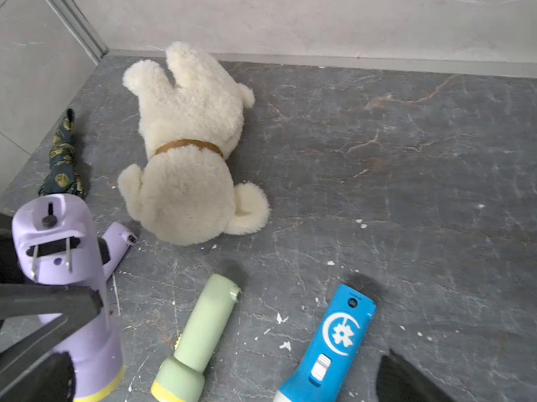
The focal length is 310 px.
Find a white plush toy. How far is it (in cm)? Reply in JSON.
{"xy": [185, 199], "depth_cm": 32.7}
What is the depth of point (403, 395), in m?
0.08
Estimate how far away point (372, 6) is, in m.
0.40
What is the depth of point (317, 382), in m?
0.25
